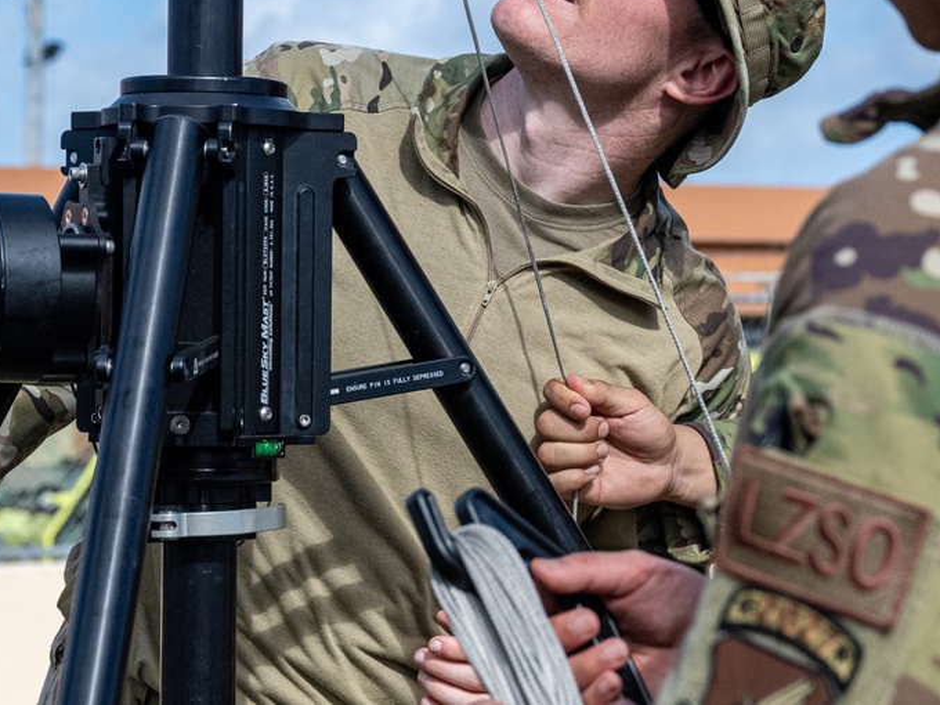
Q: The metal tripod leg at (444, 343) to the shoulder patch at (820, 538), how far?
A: 0.43 m
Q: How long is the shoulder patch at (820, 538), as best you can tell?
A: 0.09 m
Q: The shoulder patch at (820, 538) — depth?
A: 1.08 m
